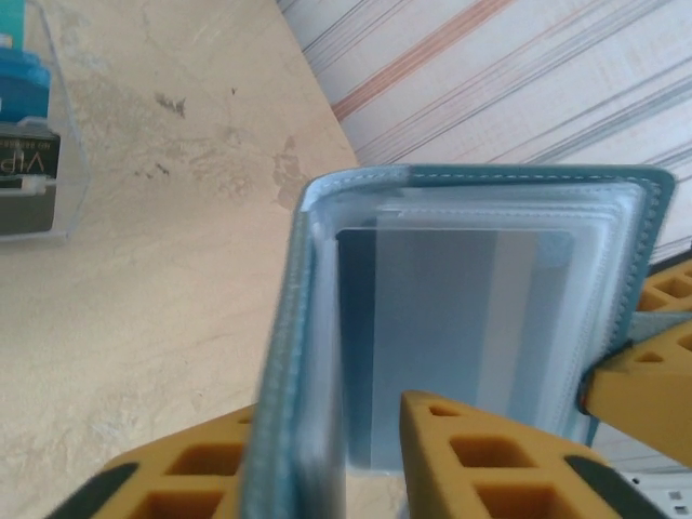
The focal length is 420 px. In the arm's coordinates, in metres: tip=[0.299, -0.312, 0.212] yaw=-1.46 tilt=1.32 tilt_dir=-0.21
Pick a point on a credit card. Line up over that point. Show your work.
Credit card: at (454, 324)
Going straight down, the gripper lands at: (7, 511)
Error right in the image: about 0.019 m
Error up in the image: about 0.022 m
Image right, in the arm's axes = (cos(yaw), sin(yaw)) = (cos(-1.46), sin(-1.46)) = (0.111, -0.994)
Image up, in the arm's axes = (-sin(yaw), cos(yaw)) = (0.994, 0.111)
Move = error right * image right + error up * image up = 0.019 * (0.111, -0.994) + 0.022 * (0.994, 0.111) = (0.024, -0.016) m
New position = tip + move = (0.299, -0.312) + (0.024, -0.016) = (0.323, -0.328) m
Length of the move = sqrt(0.024^2 + (-0.016)^2) = 0.029 m
Lined up to begin with (within 0.02 m)? 0.029 >= 0.02, so no
